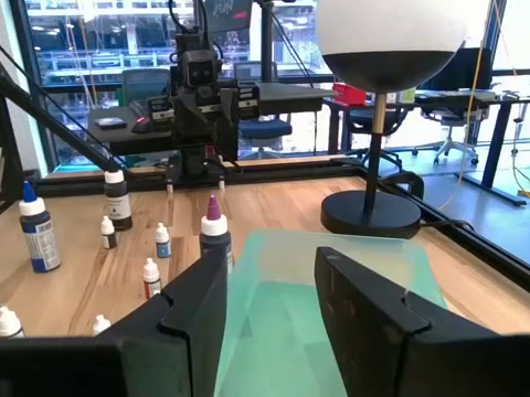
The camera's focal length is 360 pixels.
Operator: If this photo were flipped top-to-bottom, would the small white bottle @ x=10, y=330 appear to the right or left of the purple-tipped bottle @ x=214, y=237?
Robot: left
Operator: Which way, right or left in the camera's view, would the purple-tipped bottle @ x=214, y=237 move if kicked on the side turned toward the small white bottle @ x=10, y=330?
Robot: right
